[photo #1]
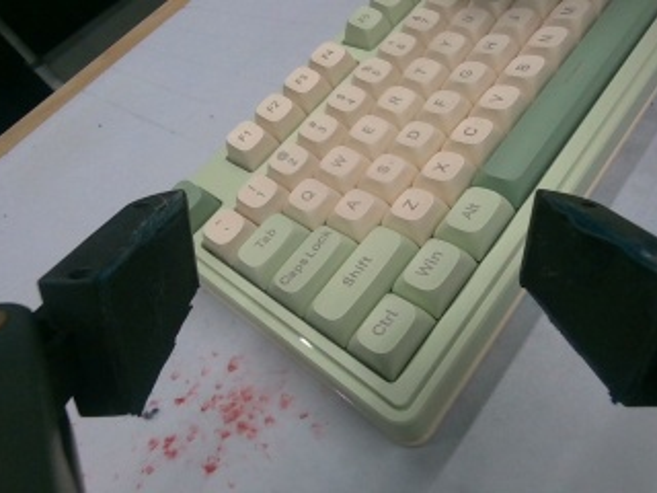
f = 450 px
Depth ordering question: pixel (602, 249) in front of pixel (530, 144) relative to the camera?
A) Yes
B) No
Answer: A
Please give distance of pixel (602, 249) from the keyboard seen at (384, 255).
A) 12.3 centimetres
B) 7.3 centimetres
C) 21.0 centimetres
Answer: B
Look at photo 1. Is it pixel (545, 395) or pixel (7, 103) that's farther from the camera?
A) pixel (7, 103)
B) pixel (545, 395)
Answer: A
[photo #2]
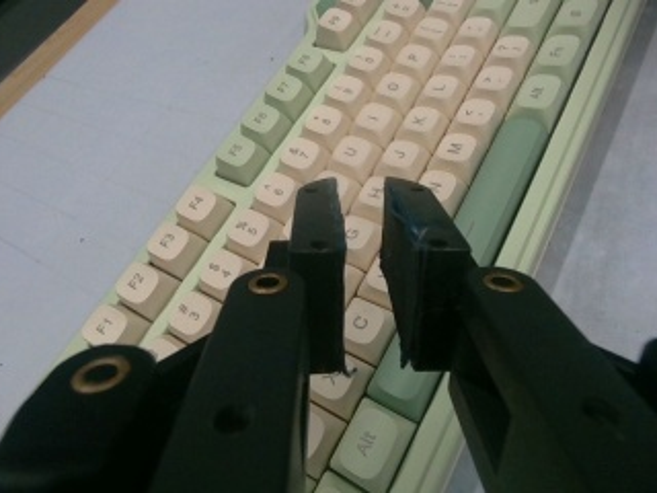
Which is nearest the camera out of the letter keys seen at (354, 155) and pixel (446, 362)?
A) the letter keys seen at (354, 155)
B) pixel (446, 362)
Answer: B
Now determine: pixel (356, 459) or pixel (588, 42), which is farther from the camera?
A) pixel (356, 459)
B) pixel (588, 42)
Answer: B
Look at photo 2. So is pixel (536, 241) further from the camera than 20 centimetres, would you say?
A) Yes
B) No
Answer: B
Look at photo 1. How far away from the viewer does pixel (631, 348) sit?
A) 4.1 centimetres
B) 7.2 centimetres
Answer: B
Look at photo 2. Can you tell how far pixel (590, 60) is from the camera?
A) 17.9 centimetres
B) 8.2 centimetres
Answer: A
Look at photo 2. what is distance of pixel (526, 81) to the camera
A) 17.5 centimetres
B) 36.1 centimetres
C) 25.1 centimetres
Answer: A
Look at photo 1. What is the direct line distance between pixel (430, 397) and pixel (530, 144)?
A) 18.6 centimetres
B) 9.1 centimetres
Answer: B
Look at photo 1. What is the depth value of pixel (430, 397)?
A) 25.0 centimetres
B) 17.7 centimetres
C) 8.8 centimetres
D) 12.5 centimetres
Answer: D
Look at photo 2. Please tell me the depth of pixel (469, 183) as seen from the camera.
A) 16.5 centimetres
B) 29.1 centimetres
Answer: A
